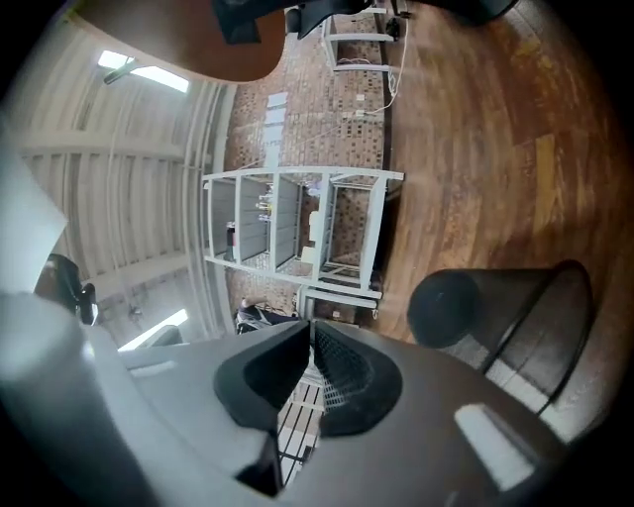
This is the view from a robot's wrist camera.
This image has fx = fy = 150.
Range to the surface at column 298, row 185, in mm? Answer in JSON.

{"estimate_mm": 1606}

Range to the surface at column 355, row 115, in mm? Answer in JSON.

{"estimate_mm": 1312}

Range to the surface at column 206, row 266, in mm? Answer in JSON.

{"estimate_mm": 2139}

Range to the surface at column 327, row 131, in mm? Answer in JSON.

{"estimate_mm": 1435}

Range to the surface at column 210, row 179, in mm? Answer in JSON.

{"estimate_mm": 1284}

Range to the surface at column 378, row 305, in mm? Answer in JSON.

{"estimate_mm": 1163}

